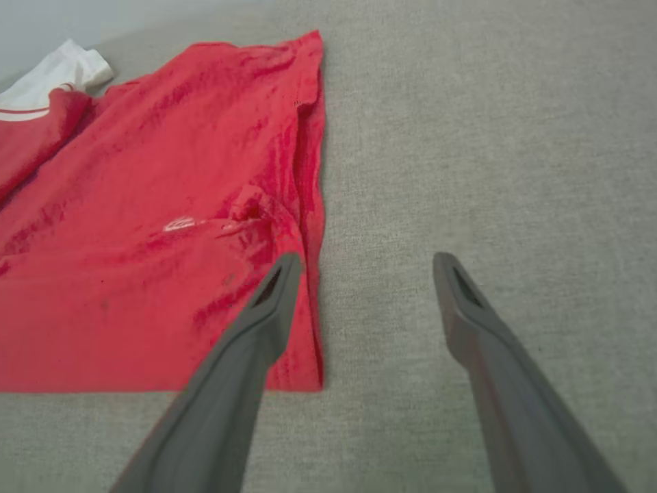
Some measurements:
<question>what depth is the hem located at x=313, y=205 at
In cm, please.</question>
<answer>18.4 cm.</answer>
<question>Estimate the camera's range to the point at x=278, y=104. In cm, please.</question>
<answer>22.3 cm.</answer>
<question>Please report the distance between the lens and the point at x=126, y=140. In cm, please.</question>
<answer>24.0 cm.</answer>
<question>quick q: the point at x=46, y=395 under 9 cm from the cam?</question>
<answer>No.</answer>
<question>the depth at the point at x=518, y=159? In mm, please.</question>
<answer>166 mm.</answer>
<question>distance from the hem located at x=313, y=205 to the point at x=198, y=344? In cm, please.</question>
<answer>8.8 cm.</answer>
